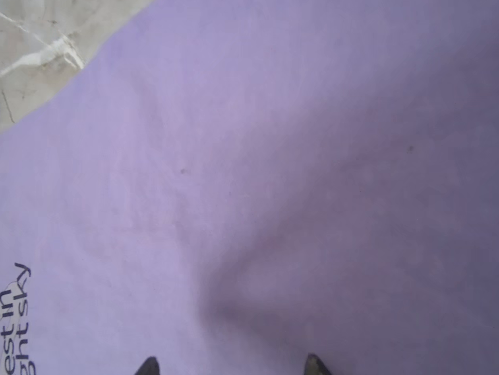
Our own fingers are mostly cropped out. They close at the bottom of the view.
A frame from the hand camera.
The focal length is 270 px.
<question>Shift needed to aim at the purple cloth at x=321, y=168, excluding any forward motion? Round it.</question>
<answer>3cm right, then 6cm up</answer>
<question>What is the depth gap between the gripper fingertips and the purple cloth at x=321, y=168, along the approach direction only? Round it.</question>
<answer>4cm</answer>
